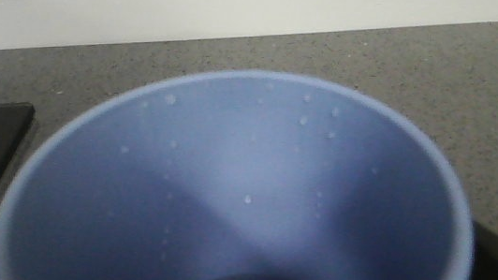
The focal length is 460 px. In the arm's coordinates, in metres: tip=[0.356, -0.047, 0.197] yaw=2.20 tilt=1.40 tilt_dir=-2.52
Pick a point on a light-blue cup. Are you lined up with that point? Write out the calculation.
Light-blue cup: at (228, 209)
Spot straight below the gripper: (263, 270)
Gap right in the image ≈ -0.009 m
Gap up in the image ≈ 0.006 m
Image right, in the arm's axes = (cos(yaw), sin(yaw)) = (cos(2.20), sin(2.20)) = (-0.589, 0.808)
Image up, in the arm's axes = (-sin(yaw), cos(yaw)) = (-0.808, -0.589)
Move = gap right * image right + gap up * image up = -0.009 * (-0.589, 0.808) + 0.006 * (-0.808, -0.589) = (0.000, -0.011) m
Target = tip + move = (0.356, -0.047) + (0.000, -0.011) = (0.356, -0.058) m
Distance to move = sqrt(0.000^2 + (-0.011)^2) = 0.011 m
Lined up (within 0.02 m)? 0.011 < 0.02, so yes
